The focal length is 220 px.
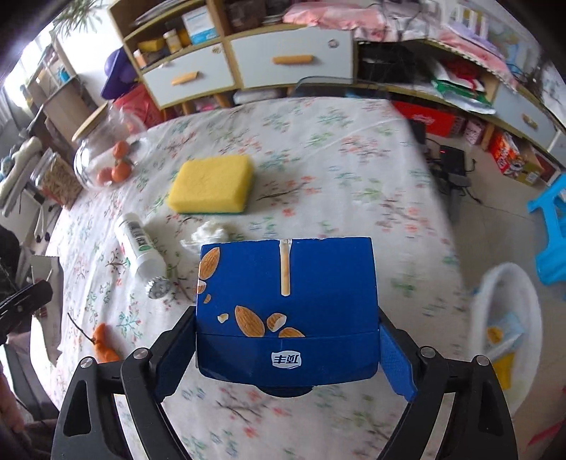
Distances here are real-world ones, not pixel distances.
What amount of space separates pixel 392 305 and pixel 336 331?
0.297 ft

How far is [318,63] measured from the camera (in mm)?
476

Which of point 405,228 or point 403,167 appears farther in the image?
point 403,167

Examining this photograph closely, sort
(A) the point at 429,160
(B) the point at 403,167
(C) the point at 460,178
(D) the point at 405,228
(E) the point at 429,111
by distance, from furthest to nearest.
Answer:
1. (E) the point at 429,111
2. (A) the point at 429,160
3. (C) the point at 460,178
4. (B) the point at 403,167
5. (D) the point at 405,228

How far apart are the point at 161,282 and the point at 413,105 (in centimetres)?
91.4

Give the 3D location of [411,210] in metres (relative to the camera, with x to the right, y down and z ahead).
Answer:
(0.125, -0.038, 0.186)

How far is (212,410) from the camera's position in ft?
0.456

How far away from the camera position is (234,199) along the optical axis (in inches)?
7.45

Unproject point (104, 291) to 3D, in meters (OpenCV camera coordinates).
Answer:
(-0.223, 0.053, 0.200)

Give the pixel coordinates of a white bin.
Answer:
(506, 318)

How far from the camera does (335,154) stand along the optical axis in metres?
0.229

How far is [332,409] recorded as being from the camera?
0.129 meters

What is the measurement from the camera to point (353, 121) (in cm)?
25.0

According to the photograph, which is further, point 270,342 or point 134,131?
point 134,131

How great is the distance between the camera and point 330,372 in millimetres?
85

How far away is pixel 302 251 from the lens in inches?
4.09

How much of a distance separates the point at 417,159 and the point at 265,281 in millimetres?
238

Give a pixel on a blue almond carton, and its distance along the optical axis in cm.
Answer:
[286,283], 9.9 cm

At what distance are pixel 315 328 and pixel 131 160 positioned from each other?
1.192 ft
